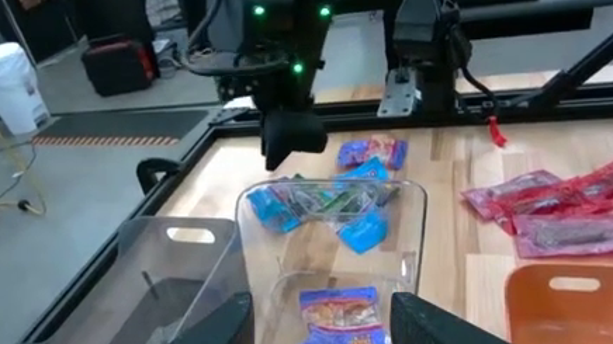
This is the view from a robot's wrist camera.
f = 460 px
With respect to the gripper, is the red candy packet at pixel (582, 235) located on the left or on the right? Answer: Right, that's it.
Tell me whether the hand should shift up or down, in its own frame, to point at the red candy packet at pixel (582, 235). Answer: It's down.
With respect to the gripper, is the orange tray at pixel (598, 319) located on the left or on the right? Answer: Right, that's it.
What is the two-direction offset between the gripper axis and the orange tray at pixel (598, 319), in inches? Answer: The gripper should go 9.2 inches right and 5.0 inches down.
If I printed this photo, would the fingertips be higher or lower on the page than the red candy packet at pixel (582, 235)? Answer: The fingertips are lower in the photo.
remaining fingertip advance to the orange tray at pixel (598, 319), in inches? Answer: Close to 8.3 inches.
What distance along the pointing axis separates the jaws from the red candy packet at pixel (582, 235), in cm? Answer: Still 30.9 centimeters.
